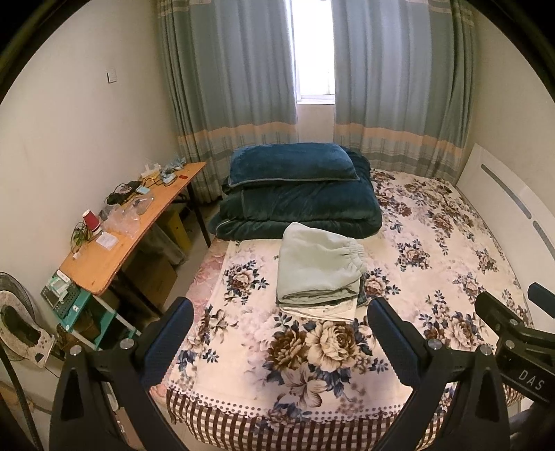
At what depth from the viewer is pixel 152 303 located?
107.3 cm

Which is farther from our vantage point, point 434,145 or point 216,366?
point 434,145

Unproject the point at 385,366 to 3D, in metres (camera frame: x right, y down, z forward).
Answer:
(0.335, 0.408, 0.505)

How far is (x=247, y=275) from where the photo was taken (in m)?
0.81

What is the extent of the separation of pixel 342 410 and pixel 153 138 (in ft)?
6.48

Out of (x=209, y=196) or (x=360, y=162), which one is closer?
(x=360, y=162)

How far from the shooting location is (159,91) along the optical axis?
1272mm

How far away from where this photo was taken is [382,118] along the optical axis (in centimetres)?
135.4

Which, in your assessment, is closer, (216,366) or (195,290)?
(216,366)

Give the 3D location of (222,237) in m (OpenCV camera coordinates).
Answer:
(-0.269, 0.012, 1.012)

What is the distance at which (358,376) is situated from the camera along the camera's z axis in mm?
497

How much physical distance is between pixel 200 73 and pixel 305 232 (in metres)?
1.53

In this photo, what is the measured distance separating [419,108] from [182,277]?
225.8cm

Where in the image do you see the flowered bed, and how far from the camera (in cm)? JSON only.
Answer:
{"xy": [450, 263], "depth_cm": 77.8}

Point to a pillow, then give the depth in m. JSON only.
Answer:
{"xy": [293, 162], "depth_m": 1.002}

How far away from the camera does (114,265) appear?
643mm

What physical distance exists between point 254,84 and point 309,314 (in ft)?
5.19

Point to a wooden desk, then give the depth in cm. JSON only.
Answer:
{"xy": [114, 243], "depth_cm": 74.0}

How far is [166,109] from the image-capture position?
1436mm

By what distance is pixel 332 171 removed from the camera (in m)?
1.00
